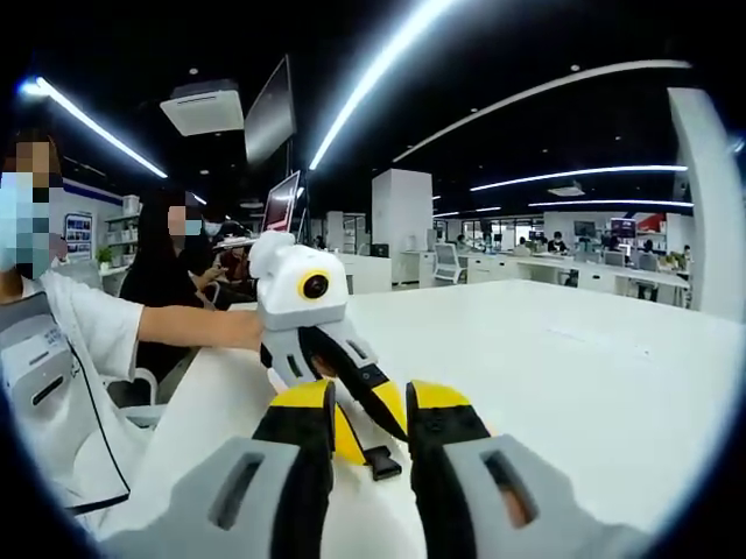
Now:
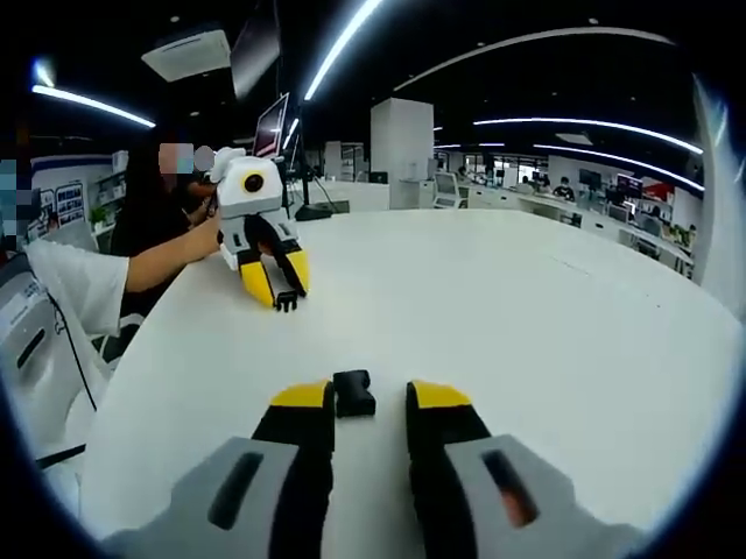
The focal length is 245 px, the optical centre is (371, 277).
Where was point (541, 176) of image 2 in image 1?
[537, 235]
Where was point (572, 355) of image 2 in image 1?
[562, 417]
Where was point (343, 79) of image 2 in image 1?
[346, 150]
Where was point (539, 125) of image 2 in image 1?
[532, 183]
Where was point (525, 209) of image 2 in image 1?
[523, 274]
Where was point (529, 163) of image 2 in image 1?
[525, 223]
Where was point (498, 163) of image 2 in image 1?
[495, 227]
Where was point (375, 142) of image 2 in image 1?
[377, 214]
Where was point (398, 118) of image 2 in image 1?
[398, 189]
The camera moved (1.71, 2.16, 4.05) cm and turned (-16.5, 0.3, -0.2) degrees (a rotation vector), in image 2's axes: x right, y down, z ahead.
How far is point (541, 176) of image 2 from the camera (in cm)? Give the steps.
Match in image 1: (537, 235)
Lens distortion: too large to triangulate
Estimated depth ≈ 449.3 cm
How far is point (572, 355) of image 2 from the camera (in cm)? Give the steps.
Match in image 1: (562, 417)
Lens distortion: too large to triangulate
Estimated depth ≈ 13.1 cm
